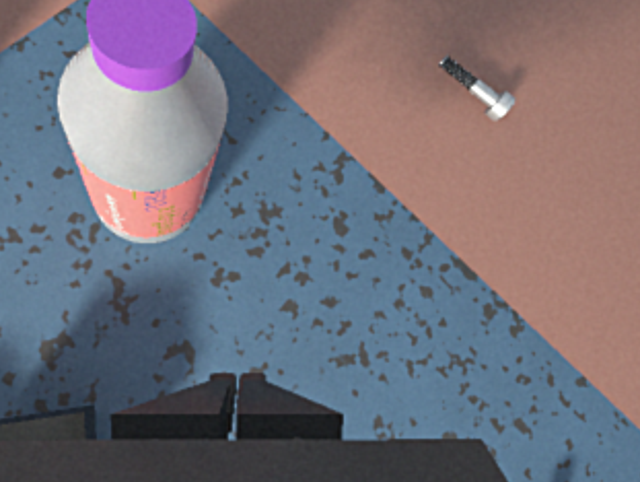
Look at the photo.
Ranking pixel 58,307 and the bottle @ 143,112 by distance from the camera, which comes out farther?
pixel 58,307
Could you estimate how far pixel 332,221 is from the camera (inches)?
about 12.7 in
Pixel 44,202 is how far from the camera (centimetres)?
about 27.7 cm
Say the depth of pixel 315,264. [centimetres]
about 31.3 cm
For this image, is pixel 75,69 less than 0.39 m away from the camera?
yes
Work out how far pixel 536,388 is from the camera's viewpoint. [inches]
about 13.2 in
